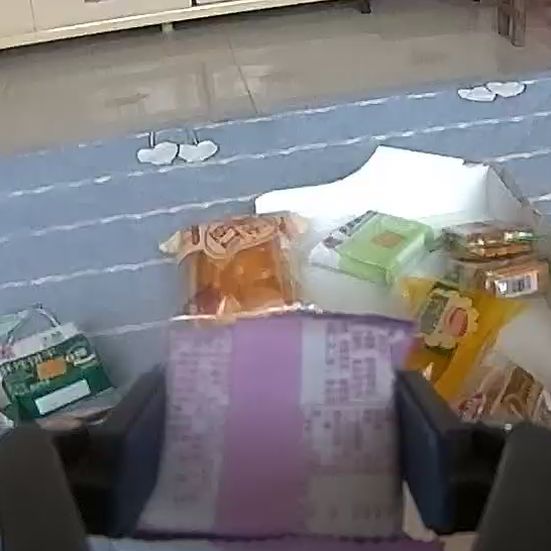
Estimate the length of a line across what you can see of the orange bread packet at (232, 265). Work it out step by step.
True size ≈ 6.2 cm
Endpoints: (181, 269), (295, 261)
Size in pixels = √((295 − 181)² + (269 − 261)²) = 114 px
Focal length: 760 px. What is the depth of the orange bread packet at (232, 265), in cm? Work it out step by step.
Depth = focal length × true size / size in pixels = 760 × 6.2 / 114 = 41.3 cm
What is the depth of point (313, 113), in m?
0.642
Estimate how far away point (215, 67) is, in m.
2.230
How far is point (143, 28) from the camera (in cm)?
264.6
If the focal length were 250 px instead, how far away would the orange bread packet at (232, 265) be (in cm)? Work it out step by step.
Depth = focal length × true size / size in pixels = 250 × 6.2 / 114 = 13.6 cm
